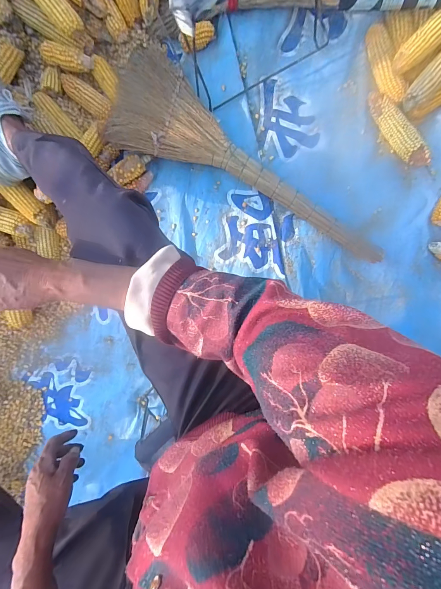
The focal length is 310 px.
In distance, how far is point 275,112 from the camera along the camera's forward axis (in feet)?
2.175

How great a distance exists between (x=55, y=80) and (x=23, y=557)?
32.26 inches

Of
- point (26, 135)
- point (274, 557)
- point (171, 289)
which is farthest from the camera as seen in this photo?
point (26, 135)

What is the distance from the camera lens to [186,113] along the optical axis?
23.91 inches

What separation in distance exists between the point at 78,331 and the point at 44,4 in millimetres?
660

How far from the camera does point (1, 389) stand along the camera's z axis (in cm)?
72.6

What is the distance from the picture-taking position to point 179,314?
28.6 centimetres

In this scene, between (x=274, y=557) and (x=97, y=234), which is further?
(x=97, y=234)

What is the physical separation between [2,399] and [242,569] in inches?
29.97

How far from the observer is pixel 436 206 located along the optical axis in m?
0.665

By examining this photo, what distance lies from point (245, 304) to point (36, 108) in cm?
68.5

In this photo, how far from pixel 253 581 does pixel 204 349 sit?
6.50 inches

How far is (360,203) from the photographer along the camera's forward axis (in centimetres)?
68.0

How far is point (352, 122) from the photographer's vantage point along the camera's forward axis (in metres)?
0.666

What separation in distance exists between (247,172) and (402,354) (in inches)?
20.55

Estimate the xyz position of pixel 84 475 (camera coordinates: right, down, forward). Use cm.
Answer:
(-33.0, 43.7, 73.9)

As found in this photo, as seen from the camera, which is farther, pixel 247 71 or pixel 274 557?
pixel 247 71

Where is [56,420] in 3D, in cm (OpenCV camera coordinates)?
(-39.5, 30.2, 73.4)

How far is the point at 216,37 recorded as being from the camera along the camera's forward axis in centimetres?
66.6

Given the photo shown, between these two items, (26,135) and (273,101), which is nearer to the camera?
(26,135)

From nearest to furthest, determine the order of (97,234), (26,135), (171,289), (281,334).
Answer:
(281,334) < (171,289) < (97,234) < (26,135)

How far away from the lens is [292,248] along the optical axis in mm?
695

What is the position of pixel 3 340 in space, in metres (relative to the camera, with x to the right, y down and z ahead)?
(-0.513, 0.108, 0.721)
